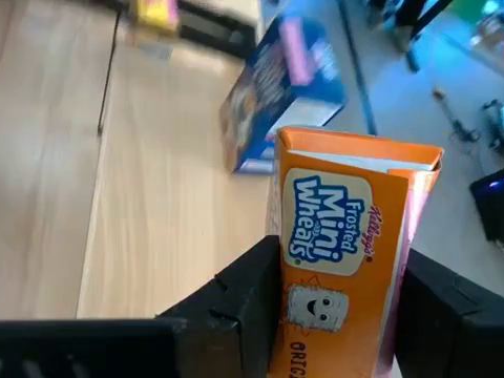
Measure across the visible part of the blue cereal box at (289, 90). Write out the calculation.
Physical span ≈ 13.1 cm
Endpoints: (237, 171), (325, 36)
Span in the image = √((325 − 237)² + (171 − 36)²) = 161 px
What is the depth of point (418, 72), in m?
2.973
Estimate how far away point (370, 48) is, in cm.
269.5
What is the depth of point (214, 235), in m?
0.277
